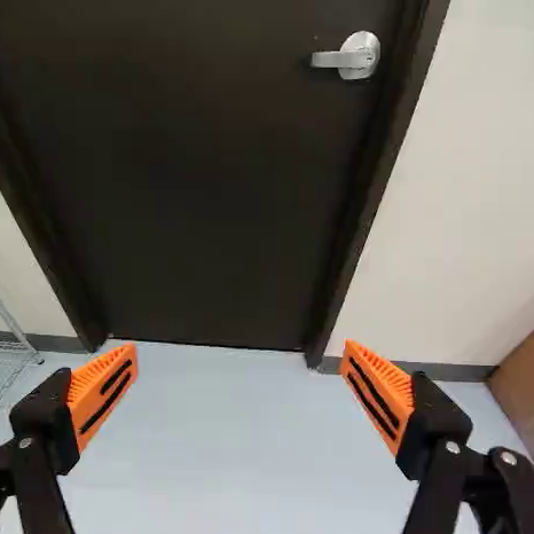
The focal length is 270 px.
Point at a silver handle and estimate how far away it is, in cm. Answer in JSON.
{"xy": [356, 59], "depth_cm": 54.0}
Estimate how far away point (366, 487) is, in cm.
85.0
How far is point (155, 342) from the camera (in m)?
1.244
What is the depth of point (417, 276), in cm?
83.2
